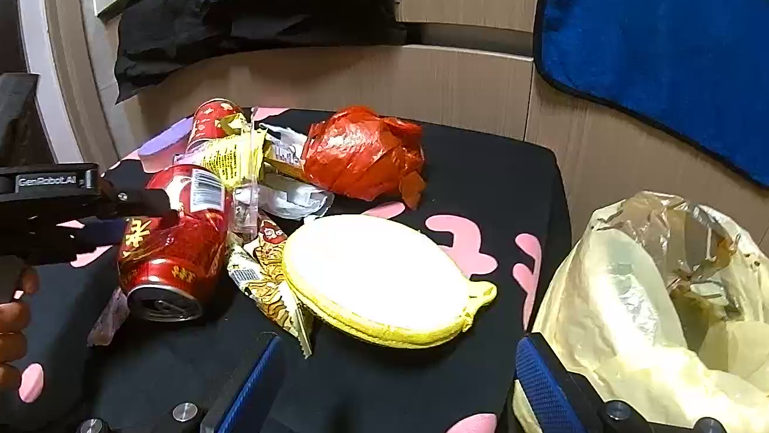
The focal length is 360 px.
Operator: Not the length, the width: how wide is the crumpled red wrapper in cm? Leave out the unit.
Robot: 9.7
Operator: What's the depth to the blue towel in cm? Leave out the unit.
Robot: 23.5
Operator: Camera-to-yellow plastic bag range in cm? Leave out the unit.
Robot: 17.4
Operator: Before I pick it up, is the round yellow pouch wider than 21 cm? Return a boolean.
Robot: false
